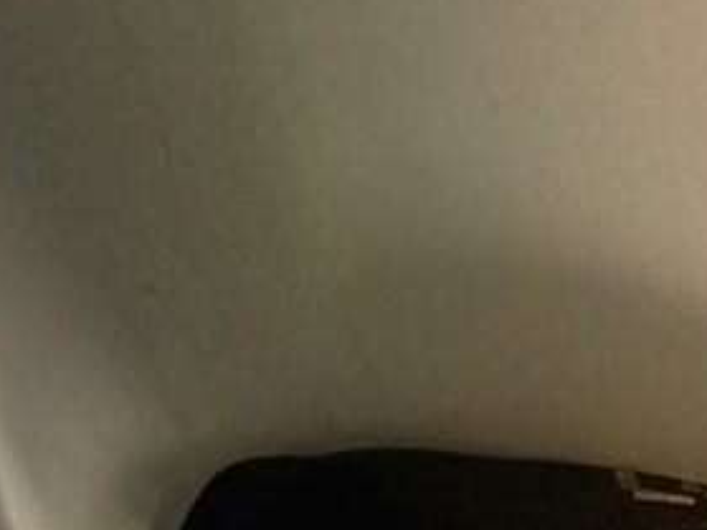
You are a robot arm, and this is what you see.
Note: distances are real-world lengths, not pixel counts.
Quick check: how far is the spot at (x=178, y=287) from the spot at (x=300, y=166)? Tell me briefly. Estimated: 0.019 meters.
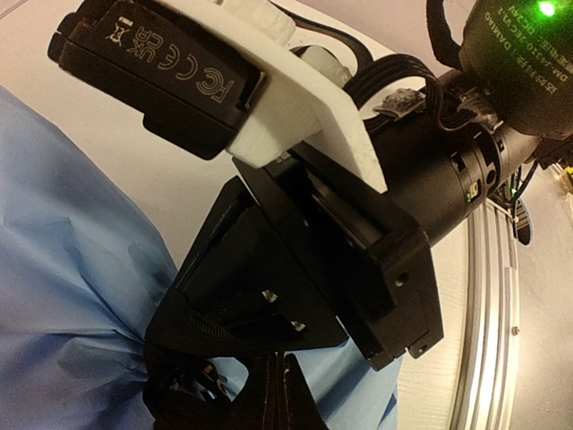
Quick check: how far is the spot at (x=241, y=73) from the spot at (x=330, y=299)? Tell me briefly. Estimated: 0.073 meters.
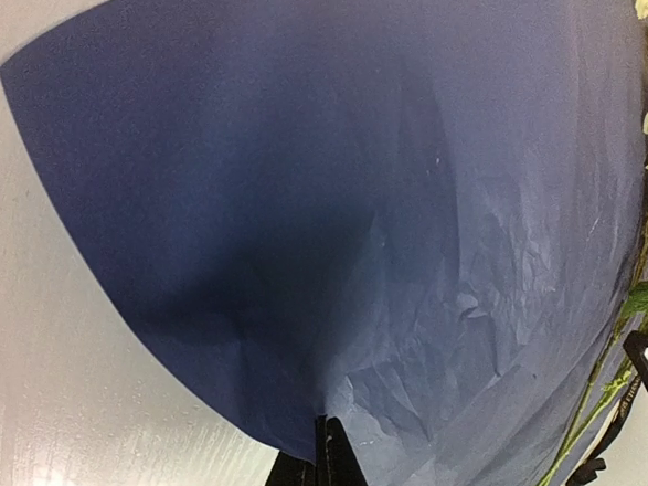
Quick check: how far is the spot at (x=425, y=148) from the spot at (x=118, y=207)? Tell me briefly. Estimated: 0.083 meters.
